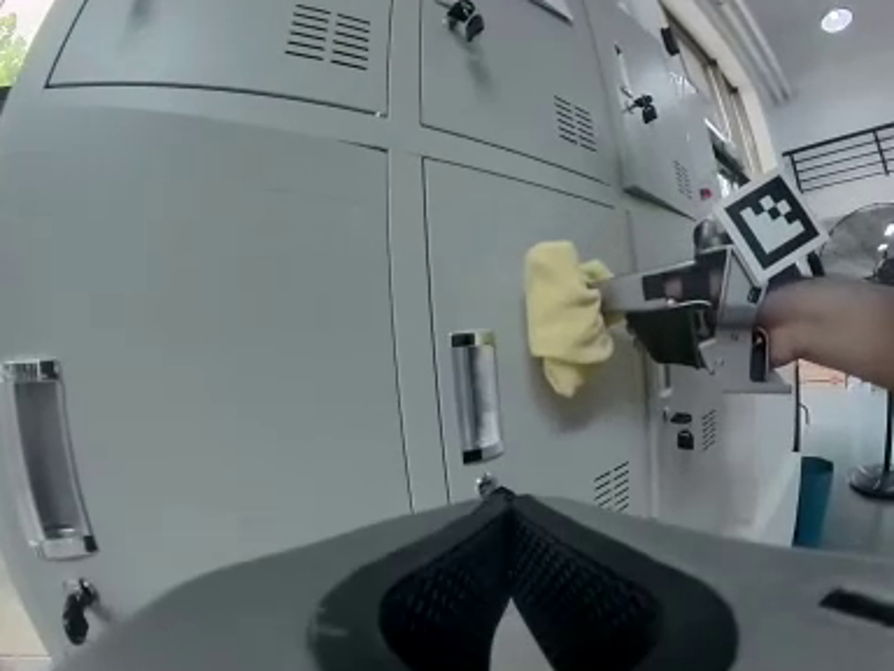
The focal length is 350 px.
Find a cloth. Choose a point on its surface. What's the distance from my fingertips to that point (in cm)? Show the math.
Where the fingertips would meet: pixel (524, 487), depth ~ 11.0 cm
Cloth: pixel (569, 334), depth ~ 26.8 cm
Ahead = object depth - fingertip depth = 26.8 - 11.0 = 15.8 cm
Right of the fingertips ~ 4.5 cm
Down from the fingertips ~ -4.7 cm
Distance = sqrt(ahead**2 + right**2 + down**2) = sqrt(15.8**2 + 4.5**2 + (-4.7)**2) = 17.1 cm
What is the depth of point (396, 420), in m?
0.24
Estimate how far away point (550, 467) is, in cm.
32.8
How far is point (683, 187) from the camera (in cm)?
57.4
